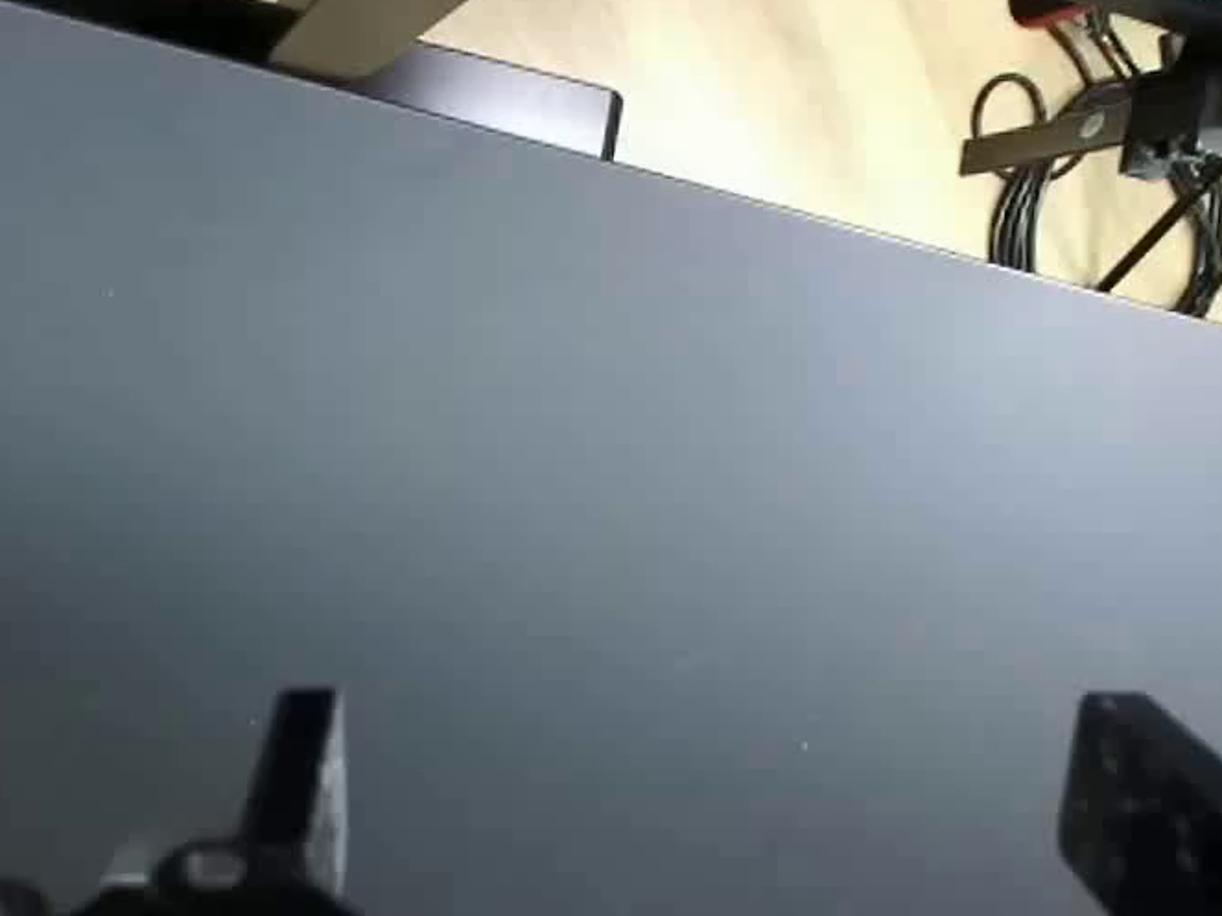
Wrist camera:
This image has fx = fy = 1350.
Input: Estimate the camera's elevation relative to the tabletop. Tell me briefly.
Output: It's 19.8 inches up.
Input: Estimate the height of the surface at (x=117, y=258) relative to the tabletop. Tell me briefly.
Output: Its height is 0.0 inches.
